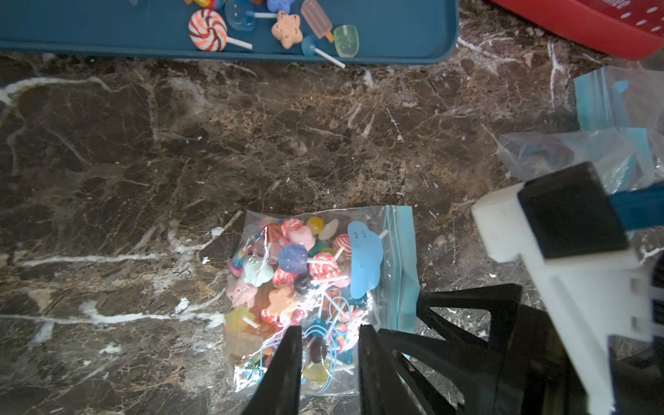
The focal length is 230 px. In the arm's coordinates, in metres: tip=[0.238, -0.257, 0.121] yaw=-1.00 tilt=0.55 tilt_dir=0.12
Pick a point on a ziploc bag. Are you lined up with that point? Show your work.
Ziploc bag: pixel (282, 291)
Going straight down, the gripper lands at: (301, 282)
Error right in the image ≈ -0.014 m
Error up in the image ≈ -0.005 m
Image right, in the arm's axes = (cos(yaw), sin(yaw)) = (cos(-1.00), sin(-1.00)) = (0.540, -0.841)
Image up, in the arm's axes = (-sin(yaw), cos(yaw)) = (0.841, 0.540)
Move = error right × image right + error up × image up = -0.014 × (0.540, -0.841) + (-0.005) × (0.841, 0.540) = (-0.012, 0.009) m
New position = tip + move = (0.238, -0.257) + (-0.012, 0.009) = (0.226, -0.248) m
Length of the move = √((-0.012)² + 0.009²) = 0.015 m
Lined up (within 0.02 m)? 0.015 < 0.02, so yes
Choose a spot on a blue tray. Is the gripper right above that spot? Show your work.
Blue tray: pixel (409, 30)
Going straight down, the gripper lands at: (301, 282)
Error right in the image ≈ 0.105 m
Error up in the image ≈ 0.208 m
Image right, in the arm's axes = (cos(yaw), sin(yaw)) = (cos(-1.00), sin(-1.00)) = (0.540, -0.841)
Image up, in the arm's axes = (-sin(yaw), cos(yaw)) = (0.841, 0.540)
Move = error right × image right + error up × image up = 0.105 × (0.540, -0.841) + 0.208 × (0.841, 0.540) = (0.232, 0.024) m
New position = tip + move = (0.238, -0.257) + (0.232, 0.024) = (0.470, -0.233) m
Length of the move = √(0.232² + 0.024²) = 0.233 m
Lined up (within 0.02 m)? 0.233 ≥ 0.02, so no
